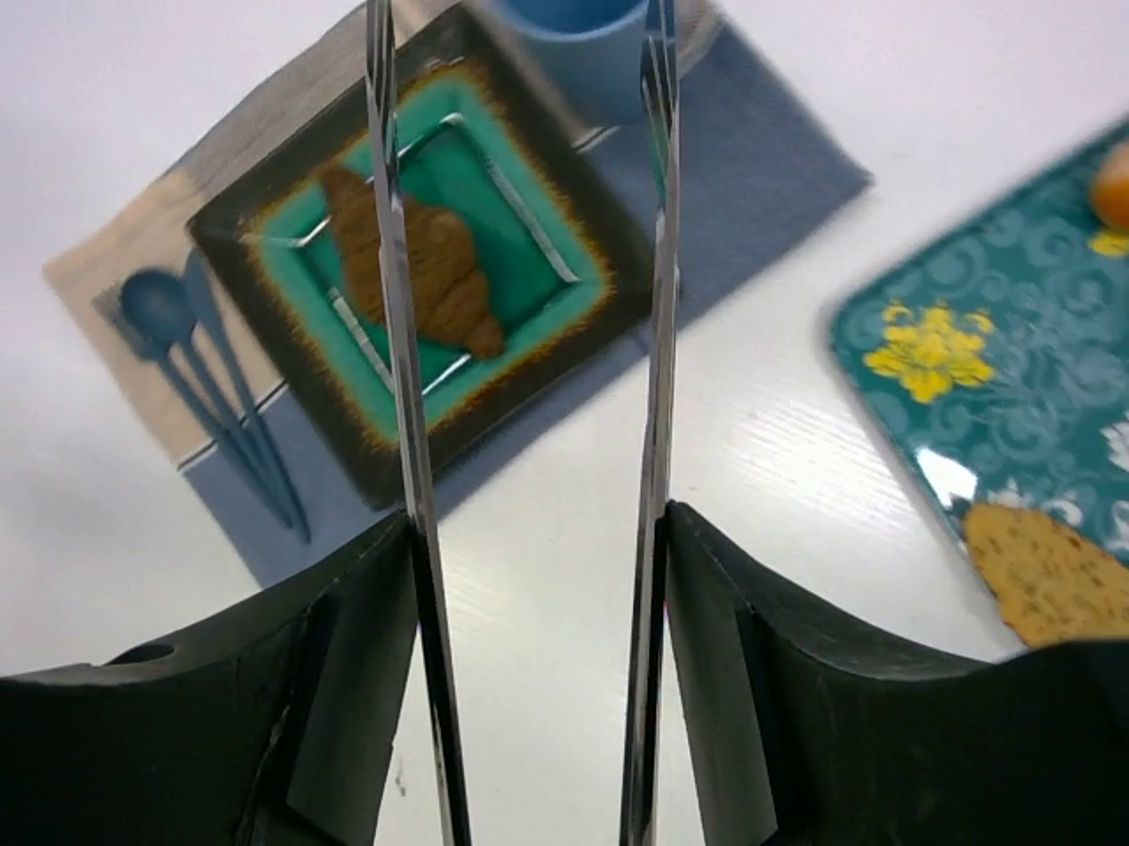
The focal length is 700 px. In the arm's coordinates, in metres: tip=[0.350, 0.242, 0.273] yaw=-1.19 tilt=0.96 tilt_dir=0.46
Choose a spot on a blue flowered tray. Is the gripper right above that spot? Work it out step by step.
Blue flowered tray: at (985, 351)
Going straight down, the gripper lands at: (608, 497)
Error right in the picture ≈ 0.202 m
Error up in the picture ≈ 0.076 m
Picture right, in the arm's axes = (cos(yaw), sin(yaw)) = (cos(-1.19), sin(-1.19)) = (0.372, -0.928)
Picture up, in the arm's axes = (-sin(yaw), cos(yaw)) = (0.928, 0.372)
Move = error right × picture right + error up × picture up = 0.202 × (0.372, -0.928) + 0.076 × (0.928, 0.372) = (0.146, -0.159) m
New position = tip + move = (0.350, 0.242) + (0.146, -0.159) = (0.496, 0.083) m
Length of the move = √(0.146² + (-0.159)²) = 0.216 m
Lined up (within 0.02 m)? 0.216 ≥ 0.02, so no
